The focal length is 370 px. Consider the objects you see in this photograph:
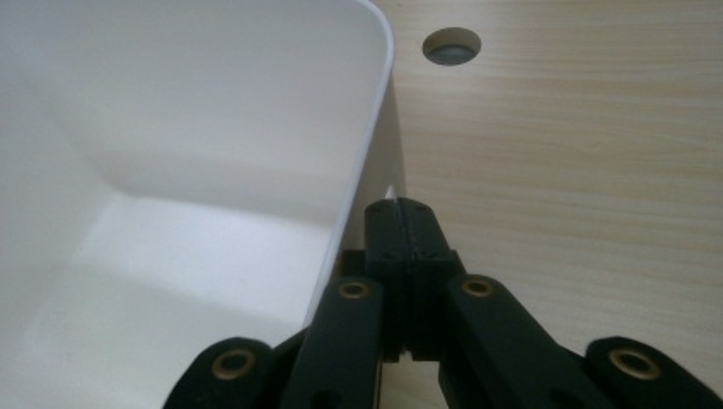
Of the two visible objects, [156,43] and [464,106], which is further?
[464,106]

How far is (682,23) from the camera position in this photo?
27.8cm

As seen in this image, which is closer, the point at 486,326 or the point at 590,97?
the point at 486,326

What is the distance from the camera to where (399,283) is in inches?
3.07

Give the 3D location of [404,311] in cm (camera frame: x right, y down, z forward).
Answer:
(0.9, 2.3, 7.9)

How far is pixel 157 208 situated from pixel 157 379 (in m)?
0.120

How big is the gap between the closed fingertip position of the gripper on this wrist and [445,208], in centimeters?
13.9

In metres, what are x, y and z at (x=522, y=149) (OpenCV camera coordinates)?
(0.111, -0.038, 0.253)

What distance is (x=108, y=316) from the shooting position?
0.778 feet

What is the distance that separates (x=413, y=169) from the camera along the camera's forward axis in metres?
0.262

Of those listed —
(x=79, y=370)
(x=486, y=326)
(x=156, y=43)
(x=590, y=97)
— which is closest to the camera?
(x=486, y=326)

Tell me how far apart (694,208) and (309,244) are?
0.230 m

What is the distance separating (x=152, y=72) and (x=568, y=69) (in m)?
0.285

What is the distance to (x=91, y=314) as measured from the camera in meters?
0.239

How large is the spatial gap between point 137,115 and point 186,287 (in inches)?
4.59

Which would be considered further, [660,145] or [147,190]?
[147,190]

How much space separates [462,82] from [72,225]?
306mm

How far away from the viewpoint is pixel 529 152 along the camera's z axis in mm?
252

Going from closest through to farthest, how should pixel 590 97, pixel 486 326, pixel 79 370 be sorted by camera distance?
pixel 486 326 < pixel 79 370 < pixel 590 97

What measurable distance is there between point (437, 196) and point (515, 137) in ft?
0.235

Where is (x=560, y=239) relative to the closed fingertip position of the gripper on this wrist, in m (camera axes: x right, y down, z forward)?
(0.110, 0.014, 0.108)

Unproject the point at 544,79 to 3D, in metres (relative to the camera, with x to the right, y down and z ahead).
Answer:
(0.138, -0.094, 0.277)

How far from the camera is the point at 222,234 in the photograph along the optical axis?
257 mm

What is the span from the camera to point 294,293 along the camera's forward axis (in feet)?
0.745

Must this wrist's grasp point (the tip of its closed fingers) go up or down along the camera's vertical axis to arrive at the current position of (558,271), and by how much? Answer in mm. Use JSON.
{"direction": "down", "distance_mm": 32}

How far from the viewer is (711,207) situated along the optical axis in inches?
8.35

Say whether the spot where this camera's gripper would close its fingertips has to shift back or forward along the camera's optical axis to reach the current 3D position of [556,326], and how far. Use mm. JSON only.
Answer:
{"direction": "forward", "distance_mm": 87}
